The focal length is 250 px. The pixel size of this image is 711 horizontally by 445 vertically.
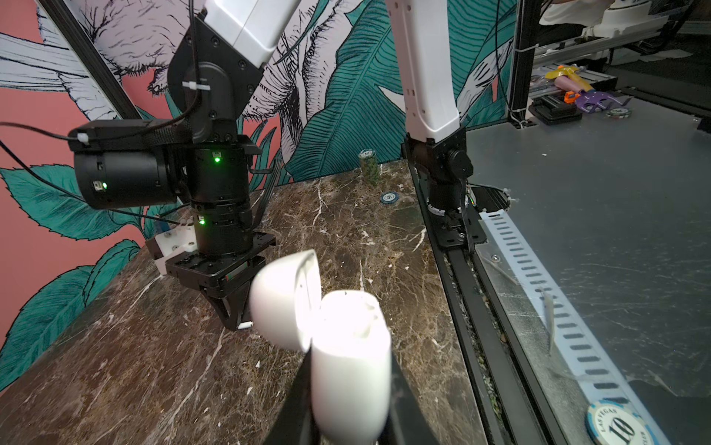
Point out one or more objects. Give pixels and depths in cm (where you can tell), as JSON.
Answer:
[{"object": "single chip", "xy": [387, 197], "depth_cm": 54.3}, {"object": "white charging case", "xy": [349, 366]}]

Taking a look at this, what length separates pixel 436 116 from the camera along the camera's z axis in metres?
0.333

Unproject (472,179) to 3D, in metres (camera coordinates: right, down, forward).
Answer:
(0.257, -0.068, 0.513)

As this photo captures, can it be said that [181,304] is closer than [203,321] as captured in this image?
No

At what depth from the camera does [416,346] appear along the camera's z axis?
0.981 feet

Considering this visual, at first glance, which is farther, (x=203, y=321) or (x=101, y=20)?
(x=101, y=20)

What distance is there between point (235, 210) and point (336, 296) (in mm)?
208

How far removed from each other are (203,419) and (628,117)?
0.911 meters

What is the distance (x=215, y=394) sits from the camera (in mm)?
316

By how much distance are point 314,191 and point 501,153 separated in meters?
0.445

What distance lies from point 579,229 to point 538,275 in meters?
0.108

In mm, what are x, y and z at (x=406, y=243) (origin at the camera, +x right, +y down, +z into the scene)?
(99, 46, 428)

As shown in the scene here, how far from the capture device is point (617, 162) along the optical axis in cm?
44.2

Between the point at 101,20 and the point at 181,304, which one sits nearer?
the point at 181,304

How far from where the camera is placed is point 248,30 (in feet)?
0.646

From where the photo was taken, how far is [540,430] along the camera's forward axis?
221mm

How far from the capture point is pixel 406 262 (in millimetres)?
398

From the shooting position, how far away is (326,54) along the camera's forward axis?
1.998 ft
